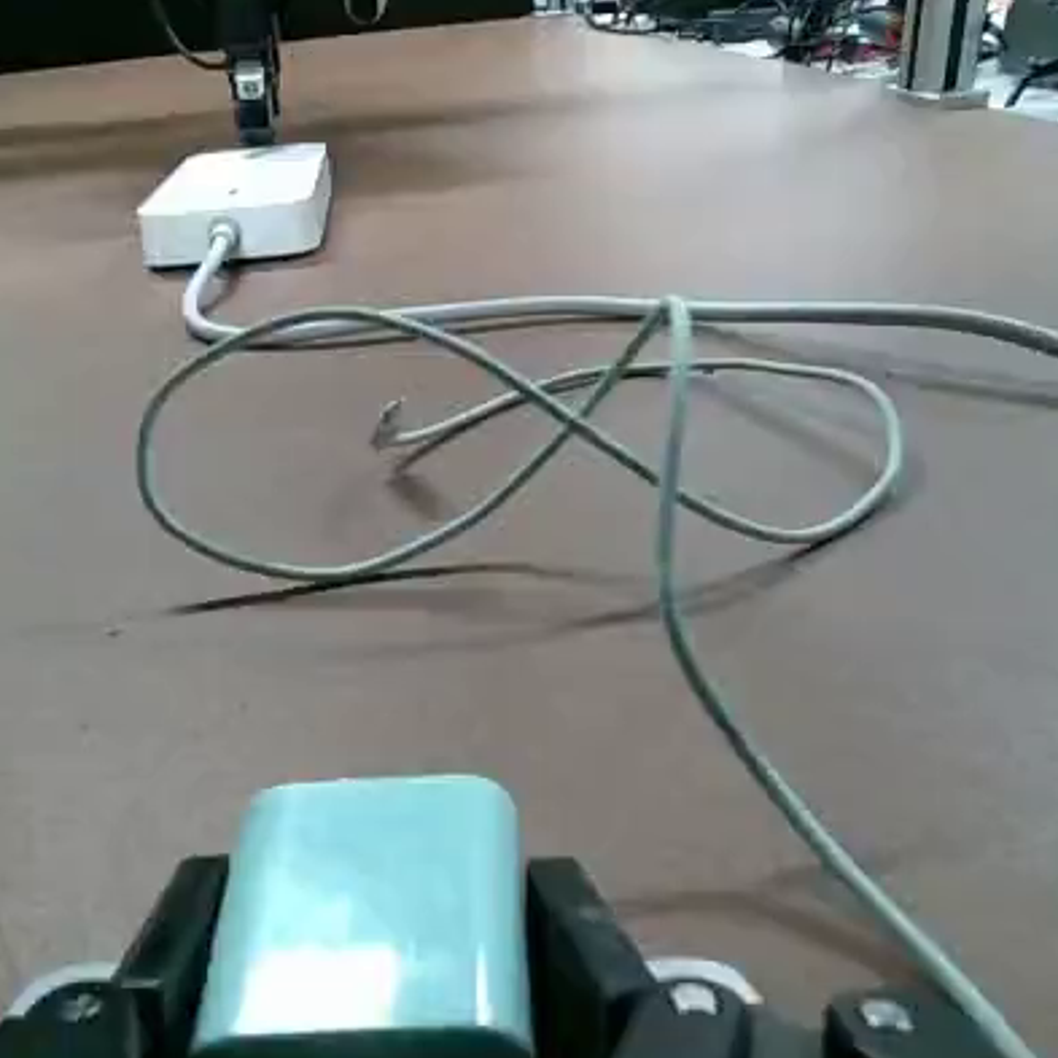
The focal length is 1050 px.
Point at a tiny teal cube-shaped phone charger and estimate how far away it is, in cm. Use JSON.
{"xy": [370, 954], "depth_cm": 12.7}
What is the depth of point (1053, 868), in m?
0.16
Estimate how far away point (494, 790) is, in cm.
14.9
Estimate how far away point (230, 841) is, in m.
0.18
